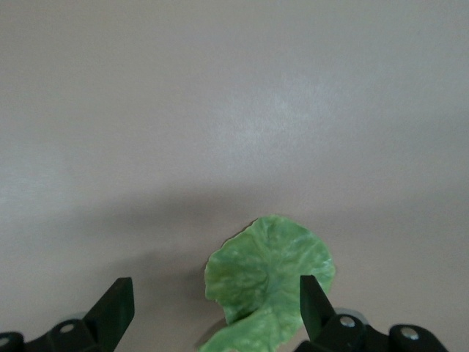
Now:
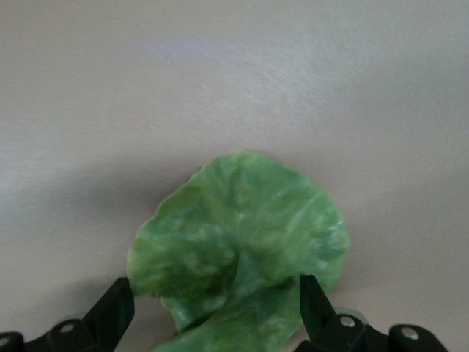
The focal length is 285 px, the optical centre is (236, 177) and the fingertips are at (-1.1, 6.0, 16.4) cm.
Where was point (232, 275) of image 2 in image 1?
[264, 287]
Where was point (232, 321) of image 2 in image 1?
[263, 315]
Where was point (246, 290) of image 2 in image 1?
[272, 297]
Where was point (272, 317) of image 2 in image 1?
[287, 315]
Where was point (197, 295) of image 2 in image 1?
[242, 299]
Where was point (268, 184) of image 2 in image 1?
[289, 235]
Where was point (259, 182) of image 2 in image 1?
[284, 234]
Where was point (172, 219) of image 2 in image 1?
[231, 251]
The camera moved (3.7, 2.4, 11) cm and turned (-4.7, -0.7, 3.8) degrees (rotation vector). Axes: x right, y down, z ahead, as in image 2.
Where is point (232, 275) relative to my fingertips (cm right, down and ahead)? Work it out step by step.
In image 1: (264, 287)
Lens distortion: small
With the camera's turn undone = (264, 287) rotated by (4.7, 0.7, -3.8) degrees = (273, 259)
Shift in x = 273 − 232 = 41 px
Pixels from centre = 273 − 236 = 37 px
Depth = (focal length × move right − pixels from centre × move ahead) ÷ shift = (285 × 3.7 − 37 × 11) ÷ 41 = (1054.5 − 407) ÷ 41 = 647.5 ÷ 41 = 15.8 cm
Right of the camera = (x − centre x) × depth ÷ focal length = (232 − 236) × 15.8 ÷ 285 = -0.2 cm
Down from the camera = (y − centre y) × depth ÷ focal length = (275 − 177) × 15.8 ÷ 285 = 5.4 cm
Offset = (right, down, depth) − fingertips = (-0.2, 5.4, 15.8) − (-1.1, 6.0, 16.4) = (0.9, -0.6, -0.6) cm
Would closing now pinch that exact spot? yes
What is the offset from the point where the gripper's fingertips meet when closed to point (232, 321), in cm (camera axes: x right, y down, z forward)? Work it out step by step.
In image 1: (263, 315)
Lens distortion: small
With the camera's turn undone = (263, 315) rotated by (4.7, 0.7, -3.8) degrees = (274, 285)
Shift in x = 274 − 232 = 42 px
Pixels from centre = 274 − 236 = 38 px
Depth = (focal length × move right − pixels from centre × move ahead) ÷ shift = (285 × 3.7 − 38 × 11) ÷ 42 = (1054.5 − 418) ÷ 42 = 636.5 ÷ 42 = 15.2 cm
Right of the camera = (x − centre x) × depth ÷ focal length = (232 − 236) × 15.2 ÷ 285 = -0.2 cm
Down from the camera = (y − centre y) × depth ÷ focal length = (321 − 177) × 15.2 ÷ 285 = 7.7 cm
Offset = (right, down, depth) − fingertips = (-0.2, 7.7, 15.2) − (-1.1, 6.0, 16.4) = (0.9, 1.7, -1.2) cm
Would closing now pinch that exact spot? maybe
